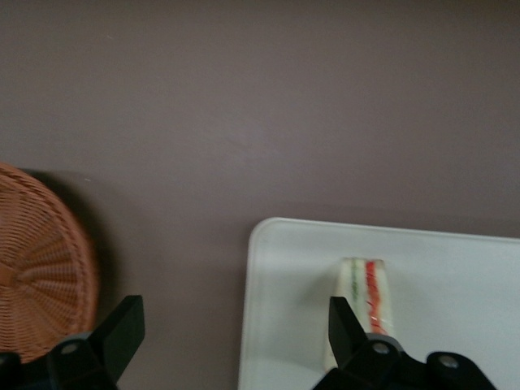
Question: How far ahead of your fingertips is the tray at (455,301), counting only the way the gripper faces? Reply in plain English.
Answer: Counting only the direction the gripper points, the tray at (455,301) is ahead of the jaw tips by 18.9 cm.

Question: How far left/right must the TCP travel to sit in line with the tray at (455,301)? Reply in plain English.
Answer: Measured sideways from the fingers, the position of the tray at (455,301) is 24.1 cm right.

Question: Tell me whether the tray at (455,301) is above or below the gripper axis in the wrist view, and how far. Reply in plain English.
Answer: In the gripper's frame, the tray at (455,301) sits relative to its pointing line, up or down, at 10.1 cm down.

